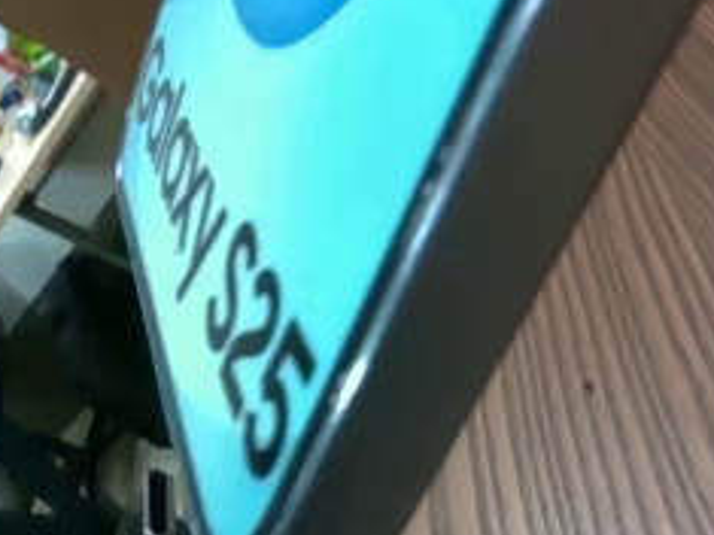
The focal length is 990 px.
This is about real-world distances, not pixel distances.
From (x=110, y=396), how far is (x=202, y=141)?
2.21 metres

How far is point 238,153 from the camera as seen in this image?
0.07m

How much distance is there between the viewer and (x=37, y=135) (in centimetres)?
185.0

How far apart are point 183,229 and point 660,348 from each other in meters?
0.27

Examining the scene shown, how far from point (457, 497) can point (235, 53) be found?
0.30m

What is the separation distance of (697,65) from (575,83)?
13.48 inches

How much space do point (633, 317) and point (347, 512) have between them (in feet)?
0.97

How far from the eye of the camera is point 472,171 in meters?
0.05

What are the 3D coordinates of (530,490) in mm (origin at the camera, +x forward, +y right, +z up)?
(331, 54, -72)

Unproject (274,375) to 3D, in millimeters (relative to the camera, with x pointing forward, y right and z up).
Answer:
(54, -5, -6)

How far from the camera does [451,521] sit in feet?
1.16

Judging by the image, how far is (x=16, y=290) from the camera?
2.37m

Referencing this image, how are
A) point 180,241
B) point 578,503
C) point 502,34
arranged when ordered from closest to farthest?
point 502,34
point 180,241
point 578,503

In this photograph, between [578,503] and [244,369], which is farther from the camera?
[578,503]

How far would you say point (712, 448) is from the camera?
0.947 feet

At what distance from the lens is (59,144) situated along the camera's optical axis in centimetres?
184.4

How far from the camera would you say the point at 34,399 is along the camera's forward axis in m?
2.30

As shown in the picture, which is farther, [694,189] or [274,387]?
[694,189]

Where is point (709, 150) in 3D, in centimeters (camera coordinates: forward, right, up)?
(34.4, 10.7, 3.6)

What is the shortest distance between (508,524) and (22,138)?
5.912 ft

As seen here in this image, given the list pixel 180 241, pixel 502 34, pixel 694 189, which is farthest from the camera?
pixel 694 189

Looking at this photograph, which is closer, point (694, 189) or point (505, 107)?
point (505, 107)

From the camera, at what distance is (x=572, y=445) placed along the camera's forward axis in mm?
327
